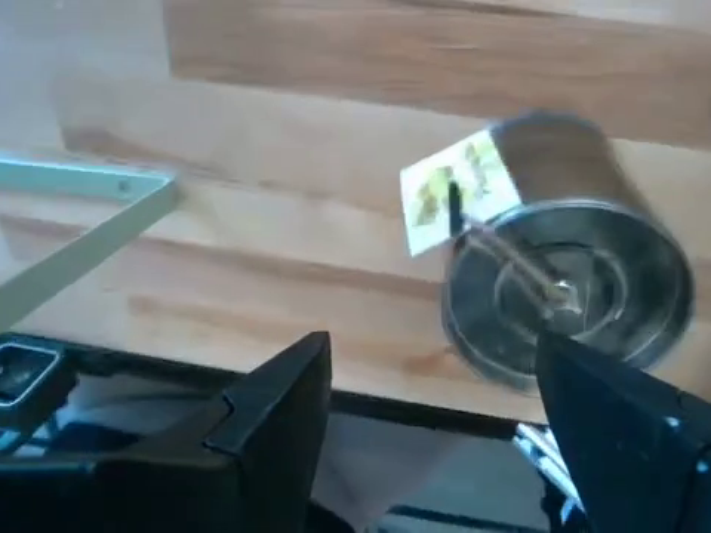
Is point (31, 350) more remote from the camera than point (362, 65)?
Yes.
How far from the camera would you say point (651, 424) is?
Roughly 0.063 m.
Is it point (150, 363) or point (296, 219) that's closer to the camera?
Point (296, 219).
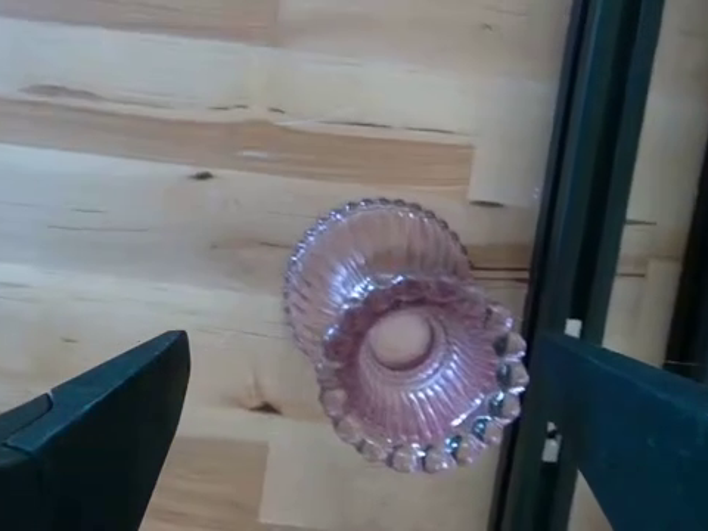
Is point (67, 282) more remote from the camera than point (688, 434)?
Yes.
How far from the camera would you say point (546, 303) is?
Roughly 0.161 m.
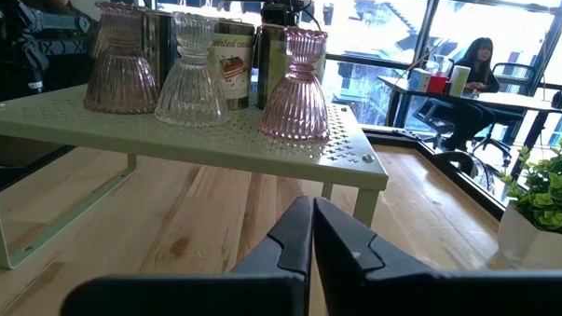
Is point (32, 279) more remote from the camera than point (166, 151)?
Yes.
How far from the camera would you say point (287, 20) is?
Roughly 0.569 m.
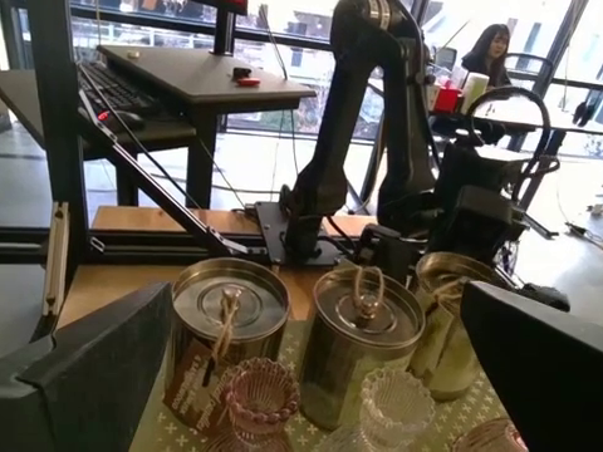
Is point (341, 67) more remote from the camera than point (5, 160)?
No.
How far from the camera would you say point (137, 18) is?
Roughly 3.000 m.
